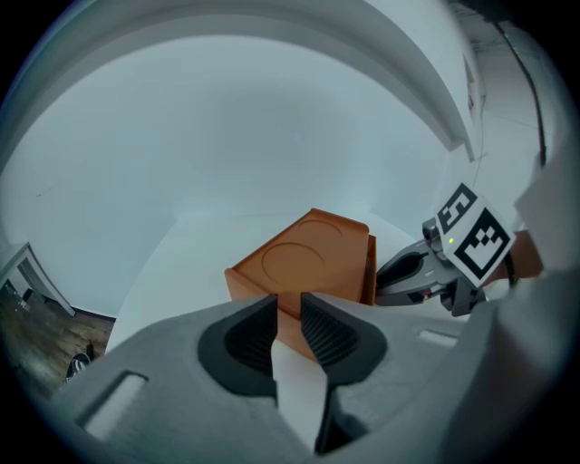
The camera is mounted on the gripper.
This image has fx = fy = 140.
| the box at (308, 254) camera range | 18.8 centimeters |
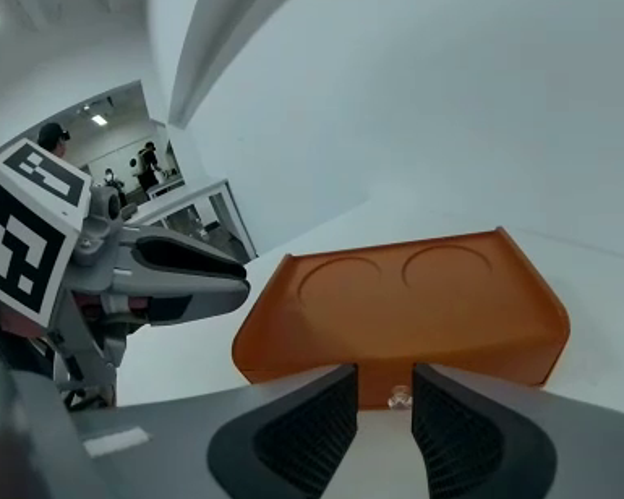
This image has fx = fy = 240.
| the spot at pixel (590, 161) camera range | 17.1 centimeters |
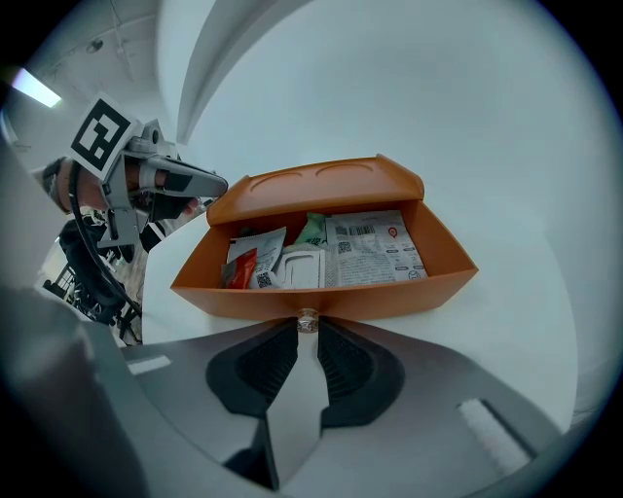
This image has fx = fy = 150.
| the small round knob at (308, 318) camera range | 10.5 centimeters |
